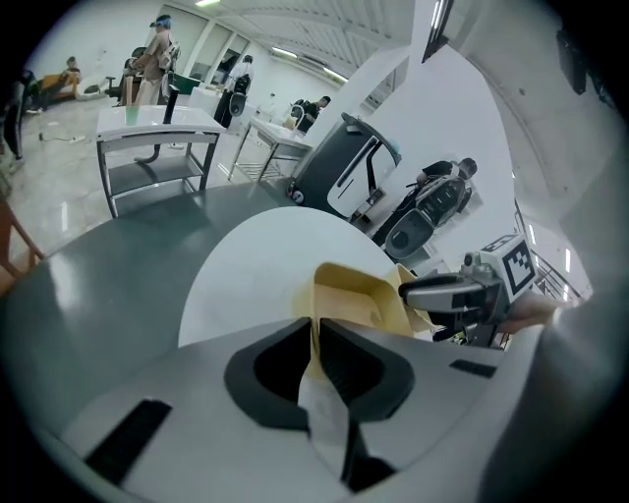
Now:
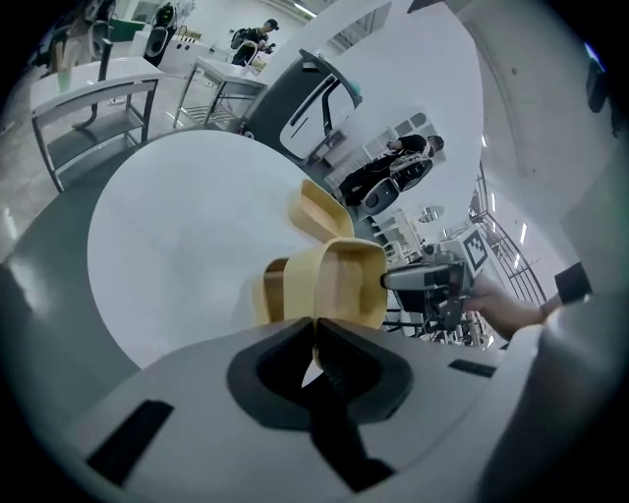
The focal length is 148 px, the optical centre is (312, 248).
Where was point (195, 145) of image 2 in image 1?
[290, 226]
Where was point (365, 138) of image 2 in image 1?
[402, 192]
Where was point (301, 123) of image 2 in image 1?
[347, 184]
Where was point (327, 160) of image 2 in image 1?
[367, 216]
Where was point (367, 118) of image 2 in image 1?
[402, 172]
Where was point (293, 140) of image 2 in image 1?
[339, 200]
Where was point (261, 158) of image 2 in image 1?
[346, 238]
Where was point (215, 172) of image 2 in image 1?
[317, 261]
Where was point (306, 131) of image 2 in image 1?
[351, 191]
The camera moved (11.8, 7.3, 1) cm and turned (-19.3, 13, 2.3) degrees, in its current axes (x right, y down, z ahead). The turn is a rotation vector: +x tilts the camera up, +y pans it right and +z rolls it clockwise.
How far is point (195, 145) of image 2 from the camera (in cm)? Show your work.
In image 1: (290, 226)
Lens distortion: too large to triangulate
Estimated depth ≈ 18.9 cm
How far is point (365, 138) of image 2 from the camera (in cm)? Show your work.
In image 1: (402, 192)
Lens distortion: too large to triangulate
Estimated depth ≈ 192.7 cm
